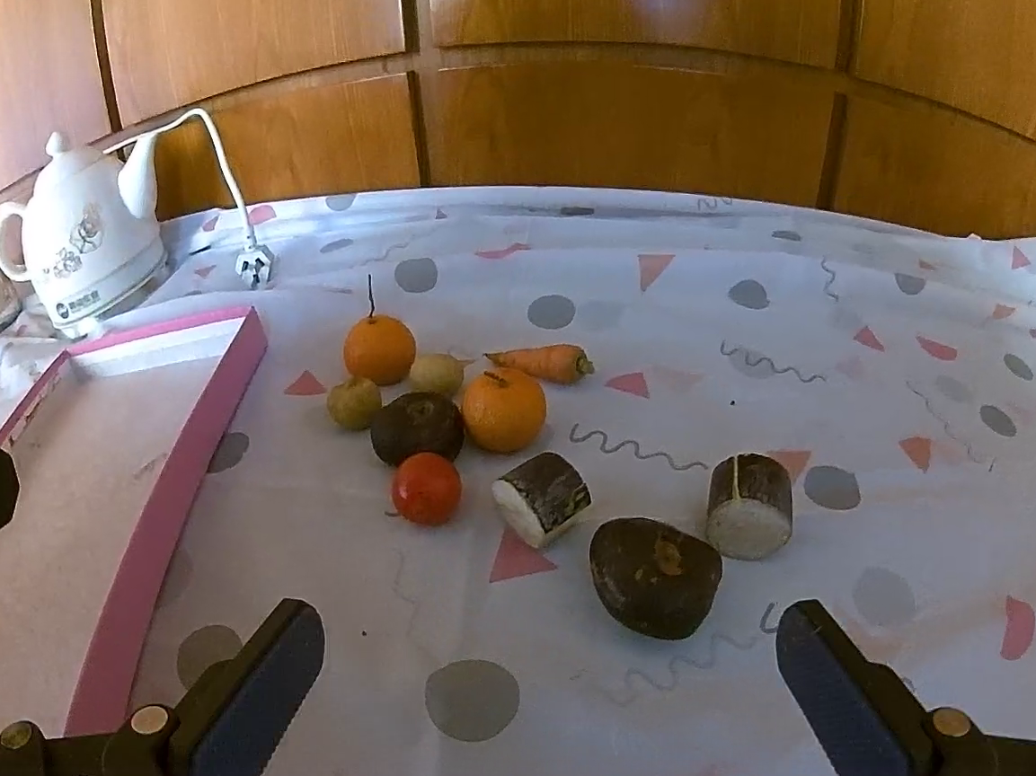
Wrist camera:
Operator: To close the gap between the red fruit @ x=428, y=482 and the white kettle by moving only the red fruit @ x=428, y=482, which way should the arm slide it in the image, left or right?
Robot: Left.
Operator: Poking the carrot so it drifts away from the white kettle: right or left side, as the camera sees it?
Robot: Left.
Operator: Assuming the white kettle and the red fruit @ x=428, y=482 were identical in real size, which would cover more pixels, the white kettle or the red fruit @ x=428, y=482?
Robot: The red fruit.
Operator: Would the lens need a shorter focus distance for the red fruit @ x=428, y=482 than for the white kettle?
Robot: Yes.
